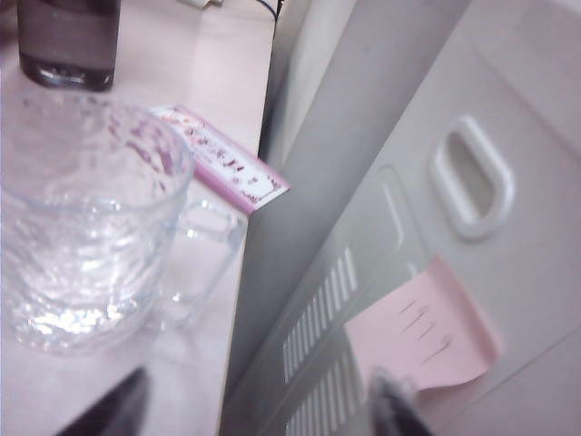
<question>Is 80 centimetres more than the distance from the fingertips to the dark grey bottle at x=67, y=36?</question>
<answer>yes</answer>
